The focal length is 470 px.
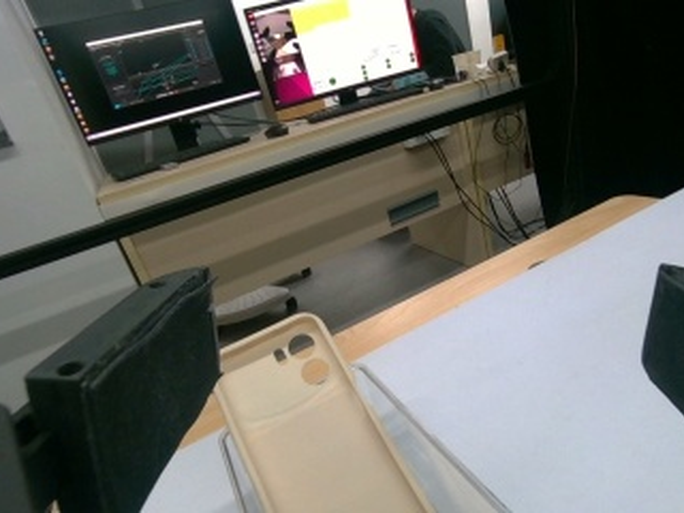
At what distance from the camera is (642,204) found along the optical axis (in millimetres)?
631

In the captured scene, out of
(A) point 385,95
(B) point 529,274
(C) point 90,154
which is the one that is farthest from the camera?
(A) point 385,95

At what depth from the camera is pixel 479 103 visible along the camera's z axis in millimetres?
1273

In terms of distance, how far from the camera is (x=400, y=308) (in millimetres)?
560

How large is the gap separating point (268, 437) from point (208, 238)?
1.204 meters

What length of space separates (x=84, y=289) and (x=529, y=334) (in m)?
1.235

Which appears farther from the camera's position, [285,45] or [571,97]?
[285,45]

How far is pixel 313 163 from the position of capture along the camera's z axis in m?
1.147

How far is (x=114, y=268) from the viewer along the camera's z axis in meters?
1.313

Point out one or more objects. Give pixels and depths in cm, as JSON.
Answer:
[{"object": "phone case", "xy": [315, 439], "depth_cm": 28.2}]

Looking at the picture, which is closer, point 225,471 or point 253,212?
point 225,471

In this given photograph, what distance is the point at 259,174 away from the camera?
110.7 centimetres

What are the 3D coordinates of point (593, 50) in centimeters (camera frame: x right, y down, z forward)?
(75.4, -62.1, 132.6)

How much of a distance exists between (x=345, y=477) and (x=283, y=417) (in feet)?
0.172

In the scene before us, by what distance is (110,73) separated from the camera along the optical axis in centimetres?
156.3

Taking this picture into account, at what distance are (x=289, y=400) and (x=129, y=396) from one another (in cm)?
24.2

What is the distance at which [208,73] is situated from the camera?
1.662 m

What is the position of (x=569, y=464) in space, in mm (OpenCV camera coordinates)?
(143, 131, 280)
